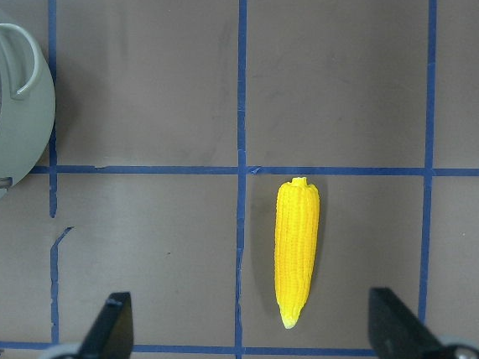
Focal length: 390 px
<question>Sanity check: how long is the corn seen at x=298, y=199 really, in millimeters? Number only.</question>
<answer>186</answer>
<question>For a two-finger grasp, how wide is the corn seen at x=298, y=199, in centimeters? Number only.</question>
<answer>4.8</answer>
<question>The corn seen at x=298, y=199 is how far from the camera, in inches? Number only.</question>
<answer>18.0</answer>
